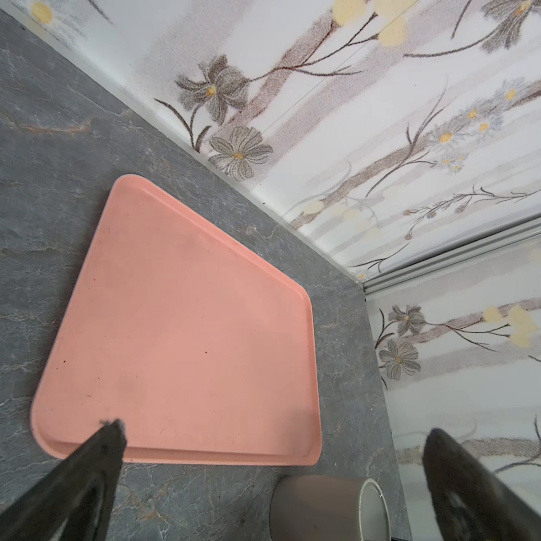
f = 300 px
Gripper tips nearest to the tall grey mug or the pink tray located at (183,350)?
the pink tray
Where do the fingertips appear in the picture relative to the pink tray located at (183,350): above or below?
below
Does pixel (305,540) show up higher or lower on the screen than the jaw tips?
lower
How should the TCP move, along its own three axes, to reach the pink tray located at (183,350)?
9.5 cm to the left, 13.7 cm down, 19.8 cm forward
